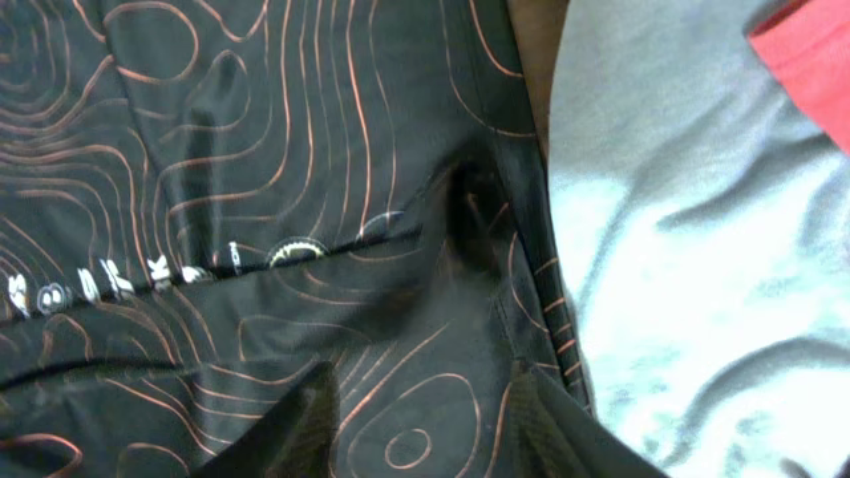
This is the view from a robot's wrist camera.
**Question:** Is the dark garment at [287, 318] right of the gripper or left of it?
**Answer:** left

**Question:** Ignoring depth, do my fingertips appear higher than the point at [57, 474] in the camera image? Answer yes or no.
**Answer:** Yes

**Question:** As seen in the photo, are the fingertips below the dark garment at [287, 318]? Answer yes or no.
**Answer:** Yes

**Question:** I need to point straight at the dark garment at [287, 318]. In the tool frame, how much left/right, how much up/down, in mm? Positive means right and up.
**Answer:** (-67, -55)

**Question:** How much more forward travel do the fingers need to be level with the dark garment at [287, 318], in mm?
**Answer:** 106

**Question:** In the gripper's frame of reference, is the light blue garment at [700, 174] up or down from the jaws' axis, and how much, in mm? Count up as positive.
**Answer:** 28

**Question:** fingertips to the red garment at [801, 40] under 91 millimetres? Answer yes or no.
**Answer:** No

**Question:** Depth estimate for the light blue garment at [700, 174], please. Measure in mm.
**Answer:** 151

